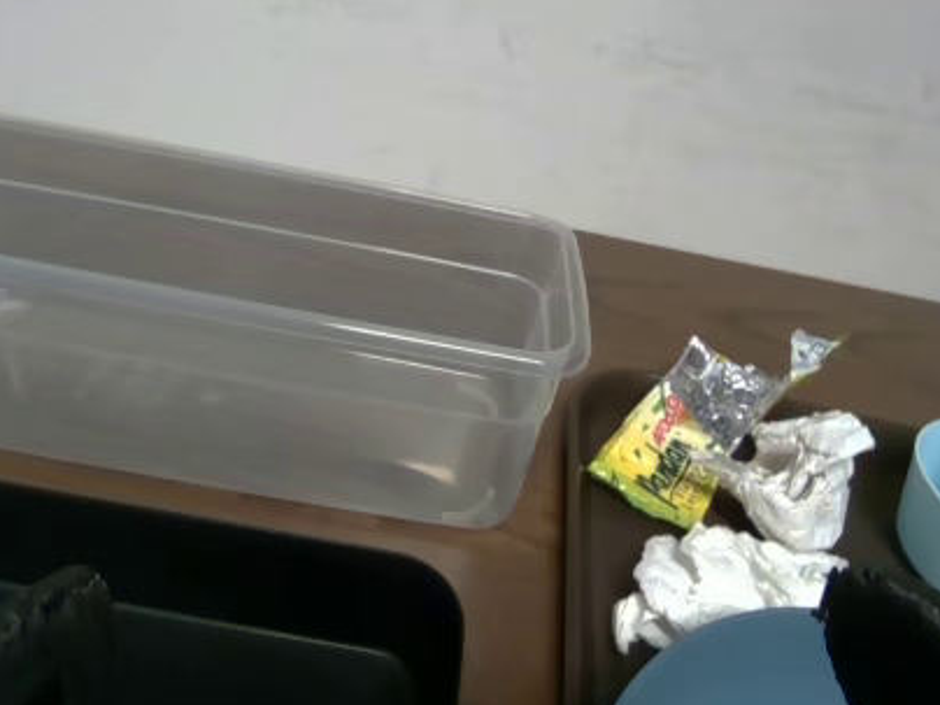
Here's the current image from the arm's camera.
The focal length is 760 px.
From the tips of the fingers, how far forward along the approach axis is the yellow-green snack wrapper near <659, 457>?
It's 245 millimeters.

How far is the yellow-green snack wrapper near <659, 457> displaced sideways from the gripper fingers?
It comes to 98 millimeters to the right.

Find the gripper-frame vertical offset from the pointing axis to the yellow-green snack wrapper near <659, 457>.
The gripper should go 150 millimeters down.

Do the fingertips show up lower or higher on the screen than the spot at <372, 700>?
The fingertips are higher in the image.

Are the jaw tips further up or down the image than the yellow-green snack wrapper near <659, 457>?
In the image, the jaw tips appear further down.

